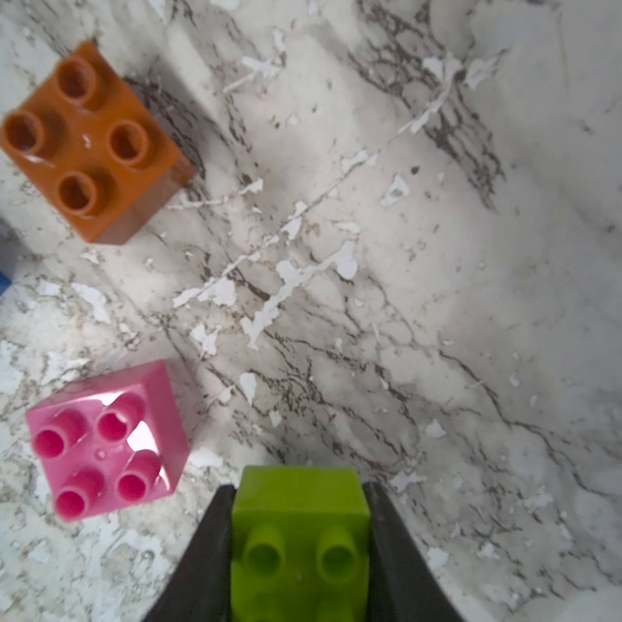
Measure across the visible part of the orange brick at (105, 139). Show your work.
Physical span ≈ 3.1 cm
Opposite edges: (43, 195), (143, 106)
Apparent span = √((143 − 43)² + (195 − 106)²) = 134 px
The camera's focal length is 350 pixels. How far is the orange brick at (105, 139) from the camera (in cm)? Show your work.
Depth = focal length × physical span ÷ apparent span = 350 × 3.1 ÷ 134 = 8.1 cm
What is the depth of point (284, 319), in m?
0.111
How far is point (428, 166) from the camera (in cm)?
10.7
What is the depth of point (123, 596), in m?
0.120
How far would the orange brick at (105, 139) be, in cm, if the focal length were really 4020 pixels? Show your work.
Depth = focal length × physical span ÷ apparent span = 4020 × 3.1 ÷ 134 = 93.0 cm
